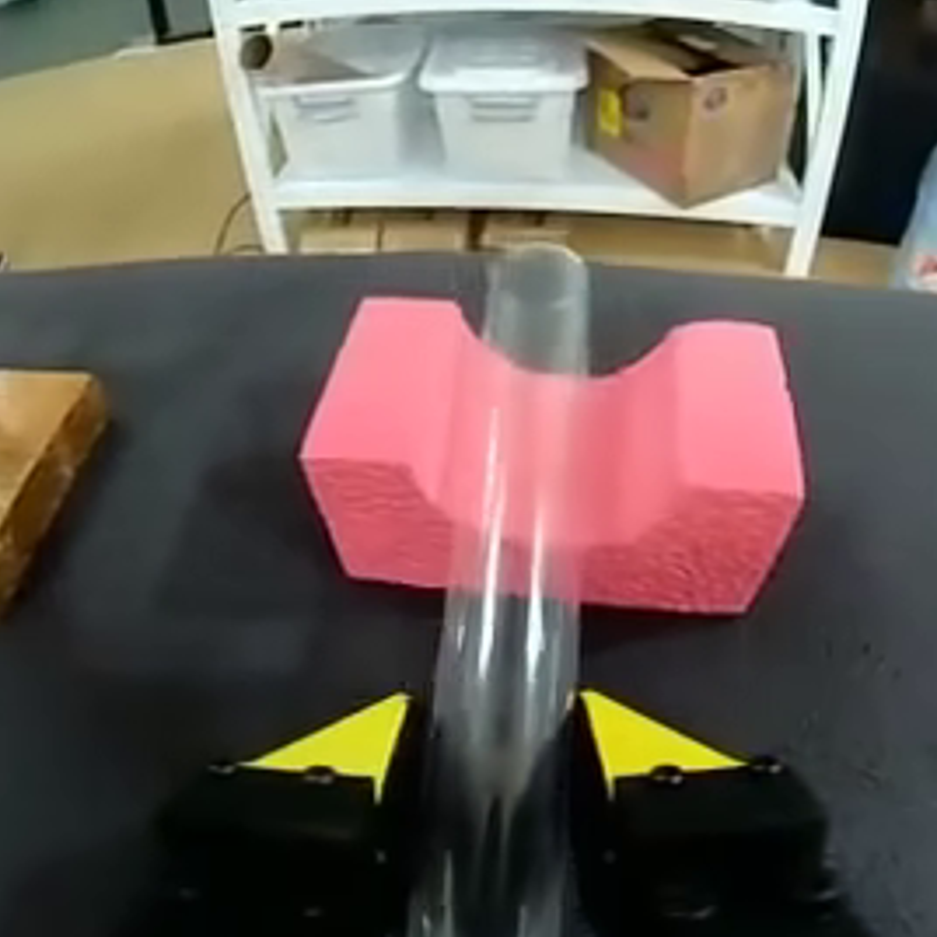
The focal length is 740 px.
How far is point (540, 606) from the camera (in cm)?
11.0
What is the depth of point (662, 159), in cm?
131.5
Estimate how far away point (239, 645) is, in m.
0.134
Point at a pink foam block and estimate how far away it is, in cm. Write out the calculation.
Pixel: (683, 459)
Endpoints: (306, 440), (801, 474)
Apparent size = sqrt((801 - 306)**2 + (474 - 440)**2) = 496 px
Physical size ~ 8.1 cm
Distance = focal length * physical size / apparent size = 740 * 8.1 / 496 = 12.1 cm
